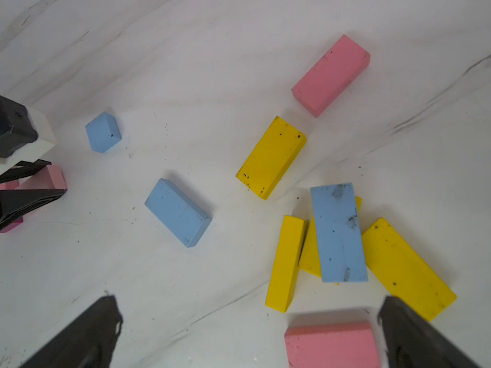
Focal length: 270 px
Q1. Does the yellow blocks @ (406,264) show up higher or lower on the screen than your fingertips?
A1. The yellow blocks @ (406,264) is higher in the 2D image.

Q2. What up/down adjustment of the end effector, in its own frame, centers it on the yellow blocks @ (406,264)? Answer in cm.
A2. It's 5.0 cm down.

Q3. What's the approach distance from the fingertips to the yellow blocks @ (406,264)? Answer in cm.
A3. The yellow blocks @ (406,264) are 7.1 cm ahead.

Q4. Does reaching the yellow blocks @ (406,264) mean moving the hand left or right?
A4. For the yellow blocks @ (406,264), it's right.

